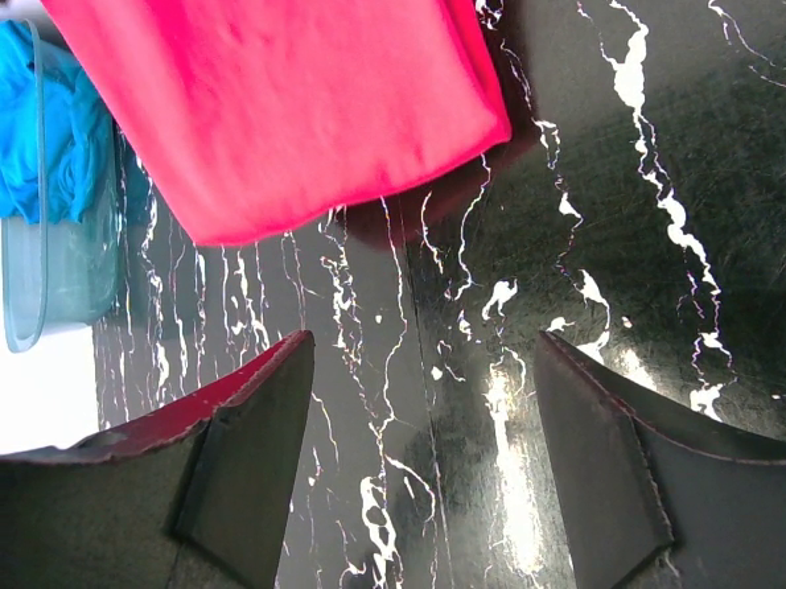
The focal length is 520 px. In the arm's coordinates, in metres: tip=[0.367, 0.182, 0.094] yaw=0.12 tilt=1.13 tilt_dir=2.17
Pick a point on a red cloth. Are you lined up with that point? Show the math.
Red cloth: at (280, 90)
Going straight down, the gripper lands at: (564, 333)
Offset right in the picture ≈ -0.097 m
Offset up in the picture ≈ 0.108 m
Picture right, in the arm's axes = (cos(yaw), sin(yaw)) = (cos(0.12), sin(0.12)) = (0.993, 0.120)
Picture up, in the arm's axes = (-sin(yaw), cos(yaw)) = (-0.120, 0.993)
Move = offset right · picture right + offset up · picture up = -0.097 · (0.993, 0.120) + 0.108 · (-0.120, 0.993) = (-0.109, 0.096) m
New position = tip + move = (0.367, 0.182) + (-0.109, 0.096) = (0.258, 0.278) m
Length of the move = √((-0.109)² + 0.096²) = 0.145 m
Lined up (within 0.02 m)? 0.145 ≥ 0.02, so no
